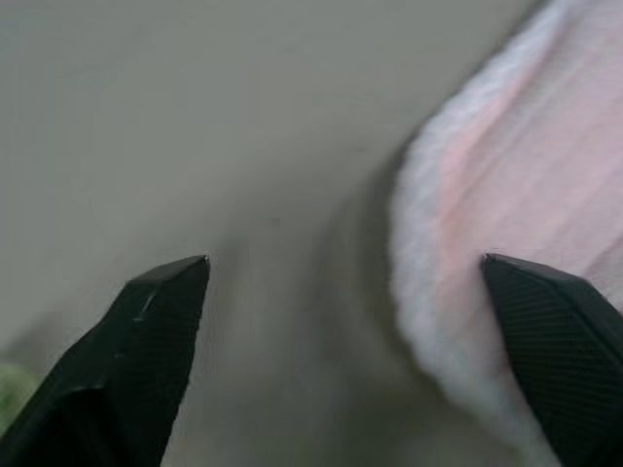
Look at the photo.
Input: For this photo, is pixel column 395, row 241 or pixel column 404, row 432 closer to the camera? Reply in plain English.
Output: That would be pixel column 404, row 432.
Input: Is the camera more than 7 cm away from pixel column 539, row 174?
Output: Yes.
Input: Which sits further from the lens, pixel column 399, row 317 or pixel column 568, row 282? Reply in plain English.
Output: The more distant is pixel column 399, row 317.
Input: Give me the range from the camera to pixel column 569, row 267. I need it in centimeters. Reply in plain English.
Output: It's about 9.9 cm away.
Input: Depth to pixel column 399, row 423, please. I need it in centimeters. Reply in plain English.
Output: That's 9.0 cm.
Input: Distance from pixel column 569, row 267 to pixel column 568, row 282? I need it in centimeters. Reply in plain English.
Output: My estimate is 3.2 cm.
